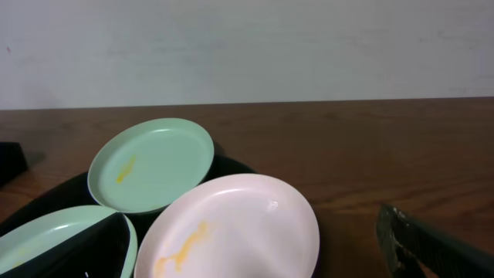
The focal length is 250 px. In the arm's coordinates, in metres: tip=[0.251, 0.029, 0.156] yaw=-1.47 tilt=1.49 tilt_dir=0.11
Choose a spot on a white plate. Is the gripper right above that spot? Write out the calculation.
White plate: pixel (235, 230)
Going straight down, the gripper lands: below the image
Error right in the image ~ -0.023 m
Error up in the image ~ 0.125 m
Image right, in the arm's axes = (cos(yaw), sin(yaw)) = (cos(-1.47), sin(-1.47)) = (0.101, -0.995)
Image up, in the arm's axes = (-sin(yaw), cos(yaw)) = (0.995, 0.101)
Move = error right * image right + error up * image up = -0.023 * (0.101, -0.995) + 0.125 * (0.995, 0.101) = (0.122, 0.036) m
Target = tip + move = (0.251, 0.029) + (0.122, 0.036) = (0.373, 0.065) m
Distance to move = sqrt(0.122**2 + 0.036**2) = 0.127 m
Lined up (within 0.02 m)? 0.127 >= 0.02, so no
